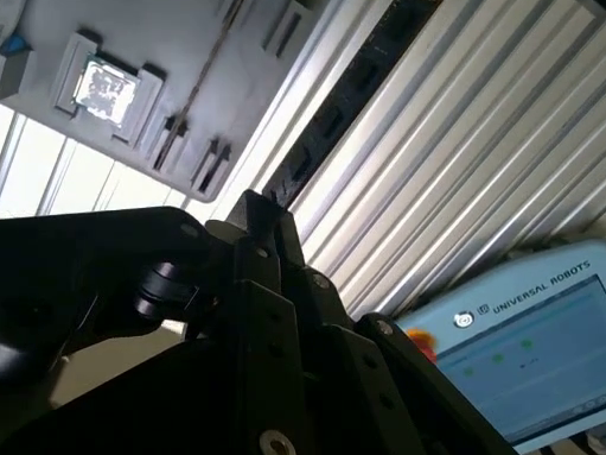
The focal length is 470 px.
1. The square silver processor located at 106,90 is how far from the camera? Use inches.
~12.4 inches
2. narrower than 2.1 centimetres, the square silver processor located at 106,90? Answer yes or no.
No
